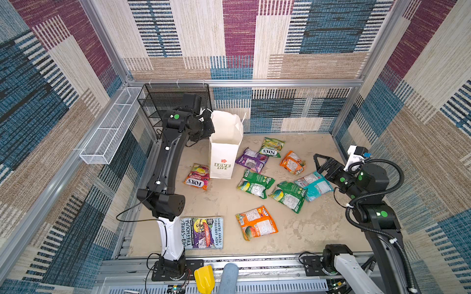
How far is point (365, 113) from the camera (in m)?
0.980
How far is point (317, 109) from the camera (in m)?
1.156
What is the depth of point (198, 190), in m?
0.971
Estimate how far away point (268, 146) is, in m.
1.138
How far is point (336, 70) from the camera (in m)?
0.958
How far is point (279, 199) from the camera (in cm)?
92.7
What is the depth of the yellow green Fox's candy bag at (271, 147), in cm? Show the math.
Edge pixels: (262, 144), (280, 150)
Actual span ≈ 11.7 cm
Apparent span = sqrt((280 - 262)^2 + (150 - 144)^2) = 19 px
Focal length ≈ 190 px
Depth = focal length * actual span / apparent span = 190 * 11.7 / 19 = 117.0 cm
